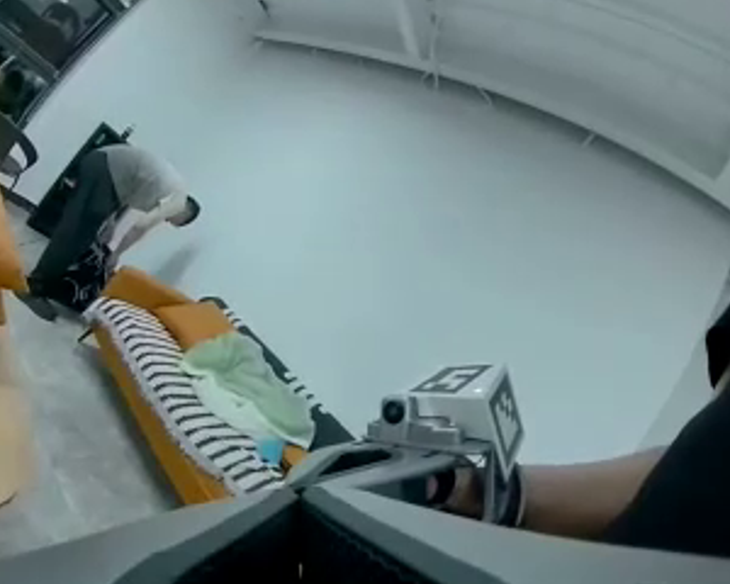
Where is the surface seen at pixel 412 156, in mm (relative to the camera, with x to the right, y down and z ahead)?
(288, -789, 2129)

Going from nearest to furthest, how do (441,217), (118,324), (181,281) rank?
(118,324), (441,217), (181,281)

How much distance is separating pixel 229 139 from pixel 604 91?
2518 millimetres

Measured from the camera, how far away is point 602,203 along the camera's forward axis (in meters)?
1.716

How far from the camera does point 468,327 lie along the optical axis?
1.688 metres

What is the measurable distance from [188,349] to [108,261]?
2.649ft

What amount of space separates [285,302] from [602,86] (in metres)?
2.027

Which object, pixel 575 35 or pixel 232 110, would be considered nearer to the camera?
pixel 575 35

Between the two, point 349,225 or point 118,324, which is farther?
point 349,225

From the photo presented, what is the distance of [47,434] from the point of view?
934 mm

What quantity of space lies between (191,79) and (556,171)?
9.563 ft

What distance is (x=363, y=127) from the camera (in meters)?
2.321

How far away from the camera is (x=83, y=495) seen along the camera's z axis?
85.9cm

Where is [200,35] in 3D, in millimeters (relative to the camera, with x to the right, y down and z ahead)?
(-1309, -2245, 2624)

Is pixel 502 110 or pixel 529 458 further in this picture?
pixel 502 110

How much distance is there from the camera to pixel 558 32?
1577 mm

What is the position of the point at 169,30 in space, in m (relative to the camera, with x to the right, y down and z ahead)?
(-1.498, -2.194, 2.412)

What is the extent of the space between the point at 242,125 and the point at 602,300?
270.4cm

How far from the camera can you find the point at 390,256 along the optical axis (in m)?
1.934

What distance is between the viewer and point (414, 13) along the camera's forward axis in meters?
1.894

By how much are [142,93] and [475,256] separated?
9.398 feet

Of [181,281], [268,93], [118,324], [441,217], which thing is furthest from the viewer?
[268,93]

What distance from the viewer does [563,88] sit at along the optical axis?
1799 millimetres
